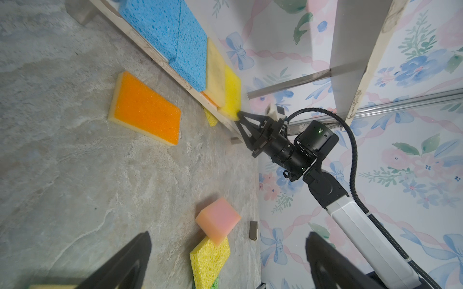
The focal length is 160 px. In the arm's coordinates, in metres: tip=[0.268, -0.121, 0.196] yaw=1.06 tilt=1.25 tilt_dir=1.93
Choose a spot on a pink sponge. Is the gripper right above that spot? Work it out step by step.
Pink sponge: at (217, 219)
Spot straight below the gripper: (69, 228)
Gap right in the image: about 0.238 m
Gap up in the image: about -0.001 m
Image right, in the arm's axes = (cos(yaw), sin(yaw)) = (cos(1.06), sin(1.06)) = (0.489, 0.872)
Image up, in the arm's axes = (-sin(yaw), cos(yaw)) = (-0.872, 0.489)
Move = gap right * image right + gap up * image up = 0.238 * (0.489, 0.872) + (-0.001) * (-0.872, 0.489) = (0.117, 0.207) m
Target = tip + move = (0.268, -0.121) + (0.117, 0.207) = (0.385, 0.086) m
Length of the move = sqrt(0.117^2 + 0.207^2) = 0.238 m
Lined up (within 0.02 m)? 0.238 >= 0.02, so no
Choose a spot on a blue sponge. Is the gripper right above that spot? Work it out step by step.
Blue sponge: at (188, 63)
Spot straight below the gripper: (69, 228)
Gap right in the image: about 0.062 m
Gap up in the image: about 0.227 m
Image right, in the arm's axes = (cos(yaw), sin(yaw)) = (cos(1.06), sin(1.06)) = (0.489, 0.872)
Image up, in the arm's axes = (-sin(yaw), cos(yaw)) = (-0.872, 0.489)
Move = gap right * image right + gap up * image up = 0.062 * (0.489, 0.872) + 0.227 * (-0.872, 0.489) = (-0.168, 0.165) m
Target = tip + move = (0.268, -0.121) + (-0.168, 0.165) = (0.100, 0.044) m
Length of the move = sqrt((-0.168)^2 + 0.165^2) = 0.235 m
Lined up (within 0.02 m)? 0.235 >= 0.02, so no
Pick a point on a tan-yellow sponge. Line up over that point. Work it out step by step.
Tan-yellow sponge: at (208, 256)
Spot straight below the gripper: (69, 228)
Gap right in the image: about 0.222 m
Gap up in the image: about -0.066 m
Image right, in the arm's axes = (cos(yaw), sin(yaw)) = (cos(1.06), sin(1.06)) = (0.489, 0.872)
Image up, in the arm's axes = (-sin(yaw), cos(yaw)) = (-0.872, 0.489)
Move = gap right * image right + gap up * image up = 0.222 * (0.489, 0.872) + (-0.066) * (-0.872, 0.489) = (0.166, 0.161) m
Target = tip + move = (0.268, -0.121) + (0.166, 0.161) = (0.434, 0.040) m
Length of the move = sqrt(0.166^2 + 0.161^2) = 0.231 m
Lined up already (within 0.02 m)? 0.231 >= 0.02, so no
